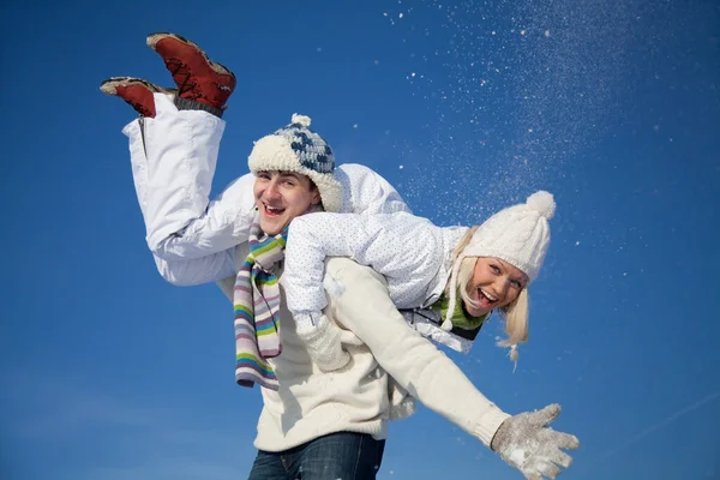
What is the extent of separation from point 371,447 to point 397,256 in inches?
32.5

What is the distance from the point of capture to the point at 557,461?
2480 mm

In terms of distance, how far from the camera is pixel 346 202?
142 inches

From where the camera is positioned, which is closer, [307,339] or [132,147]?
[307,339]

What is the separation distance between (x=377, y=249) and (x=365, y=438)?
0.80 m

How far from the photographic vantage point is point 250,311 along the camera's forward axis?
338cm

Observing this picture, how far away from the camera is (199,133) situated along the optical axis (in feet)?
12.0

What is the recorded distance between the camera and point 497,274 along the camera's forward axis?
338 cm

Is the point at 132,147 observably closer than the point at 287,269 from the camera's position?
No

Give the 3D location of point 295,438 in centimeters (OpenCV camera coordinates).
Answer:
(-27, 84, 331)

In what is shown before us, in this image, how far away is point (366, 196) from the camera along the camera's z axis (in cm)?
365

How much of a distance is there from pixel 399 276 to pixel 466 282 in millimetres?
313

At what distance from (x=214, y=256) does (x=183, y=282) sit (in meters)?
0.21

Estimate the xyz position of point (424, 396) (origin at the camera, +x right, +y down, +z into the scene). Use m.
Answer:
(0.24, 0.58, 2.89)

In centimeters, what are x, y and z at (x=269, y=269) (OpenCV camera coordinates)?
(-39, 13, 340)

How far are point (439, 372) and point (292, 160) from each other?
116cm

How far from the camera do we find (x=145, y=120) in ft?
12.1

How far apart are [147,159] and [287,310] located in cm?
100

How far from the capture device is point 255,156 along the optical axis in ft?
11.6

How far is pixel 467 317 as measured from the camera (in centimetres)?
350
